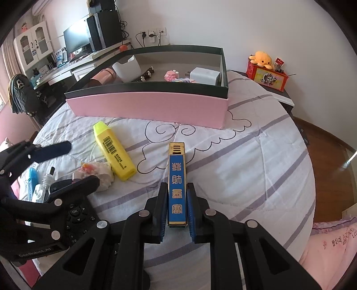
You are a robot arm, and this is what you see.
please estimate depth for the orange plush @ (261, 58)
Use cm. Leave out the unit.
69
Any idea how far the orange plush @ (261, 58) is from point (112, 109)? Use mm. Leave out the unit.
1091
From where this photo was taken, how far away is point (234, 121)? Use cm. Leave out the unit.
17
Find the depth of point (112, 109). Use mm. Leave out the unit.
187
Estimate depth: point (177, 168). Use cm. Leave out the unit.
12
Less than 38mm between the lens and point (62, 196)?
Nope
